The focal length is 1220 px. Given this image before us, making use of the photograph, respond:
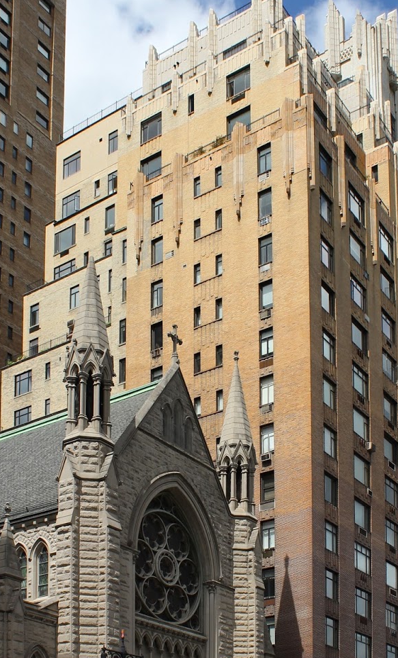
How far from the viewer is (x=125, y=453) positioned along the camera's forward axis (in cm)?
4597

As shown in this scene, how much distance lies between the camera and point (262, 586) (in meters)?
52.4

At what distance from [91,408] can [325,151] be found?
87.9 feet

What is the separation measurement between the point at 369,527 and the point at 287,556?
893cm

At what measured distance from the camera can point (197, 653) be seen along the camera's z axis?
49492mm

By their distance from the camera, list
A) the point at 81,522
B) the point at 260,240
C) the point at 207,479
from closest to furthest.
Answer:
the point at 81,522
the point at 207,479
the point at 260,240

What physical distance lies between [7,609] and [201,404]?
84.5 ft

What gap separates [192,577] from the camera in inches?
1984

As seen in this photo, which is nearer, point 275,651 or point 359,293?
point 275,651

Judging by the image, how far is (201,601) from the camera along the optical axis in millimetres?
50277

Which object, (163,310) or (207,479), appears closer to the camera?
(207,479)

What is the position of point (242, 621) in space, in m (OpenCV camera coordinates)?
(1.82, 12.37, 51.21)

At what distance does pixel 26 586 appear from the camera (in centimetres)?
4583

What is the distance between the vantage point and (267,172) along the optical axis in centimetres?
6487

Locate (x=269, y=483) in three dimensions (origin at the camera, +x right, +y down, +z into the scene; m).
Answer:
(3.43, 7.55, 59.28)

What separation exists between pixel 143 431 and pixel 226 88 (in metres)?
30.2

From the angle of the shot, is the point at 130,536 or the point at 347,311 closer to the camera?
the point at 130,536

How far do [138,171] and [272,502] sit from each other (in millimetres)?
25709

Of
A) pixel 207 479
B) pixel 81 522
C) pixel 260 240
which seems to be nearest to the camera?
pixel 81 522

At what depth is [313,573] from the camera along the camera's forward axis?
2209 inches

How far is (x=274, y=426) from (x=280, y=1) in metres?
28.5

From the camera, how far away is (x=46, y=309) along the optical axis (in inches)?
3109

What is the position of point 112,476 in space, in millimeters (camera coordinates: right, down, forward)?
(-3113, 5336, 44038)
